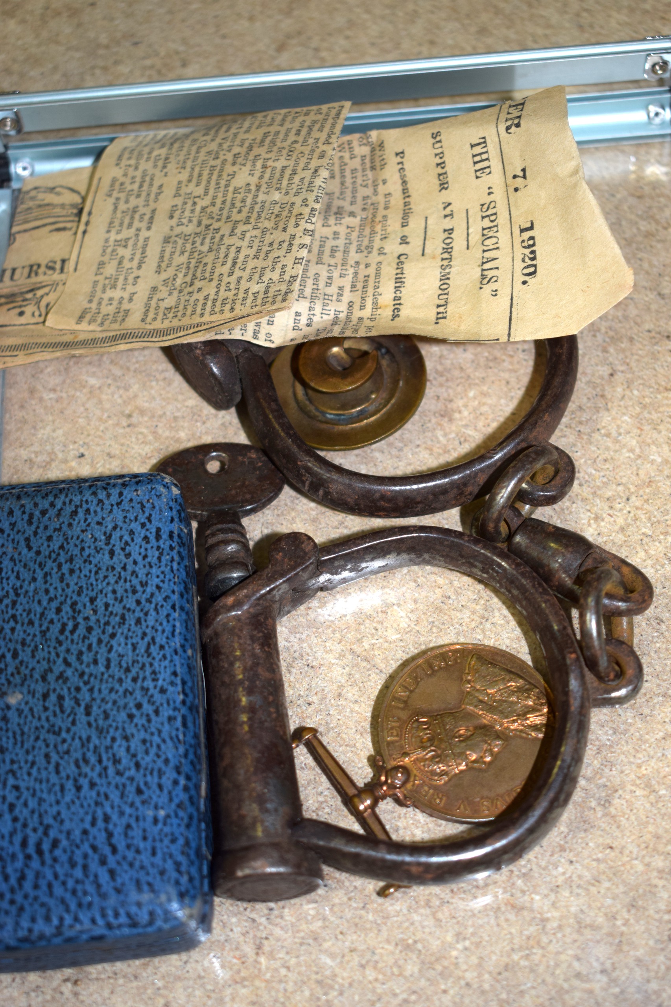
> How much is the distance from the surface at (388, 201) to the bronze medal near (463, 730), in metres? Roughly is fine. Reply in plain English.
The surface at (388, 201) and the bronze medal near (463, 730) are 0.13 metres apart.
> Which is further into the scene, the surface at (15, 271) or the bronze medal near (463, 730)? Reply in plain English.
Comparing how far the surface at (15, 271) and the bronze medal near (463, 730) are from the camera, the farther is the surface at (15, 271).
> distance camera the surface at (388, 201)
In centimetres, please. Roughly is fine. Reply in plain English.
The estimated depth of the surface at (388, 201) from the camera is 33 centimetres.
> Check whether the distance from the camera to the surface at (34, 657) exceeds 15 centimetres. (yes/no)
yes
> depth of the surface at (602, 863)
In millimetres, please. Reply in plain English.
The surface at (602, 863) is at a depth of 267 millimetres.
